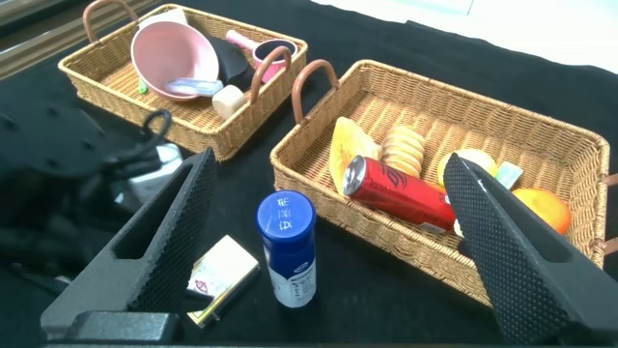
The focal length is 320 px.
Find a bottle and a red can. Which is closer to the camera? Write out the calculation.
Bottle: at (286, 211), depth ≈ 25.5 cm
Red can: at (382, 188), depth ≈ 36.4 cm
Depths: 25.5 < 36.4
Closer: bottle
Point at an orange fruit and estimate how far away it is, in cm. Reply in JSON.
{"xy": [539, 199], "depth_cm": 39.3}
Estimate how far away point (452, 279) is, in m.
0.378
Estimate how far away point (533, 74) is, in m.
0.646
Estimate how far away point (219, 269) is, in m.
0.388
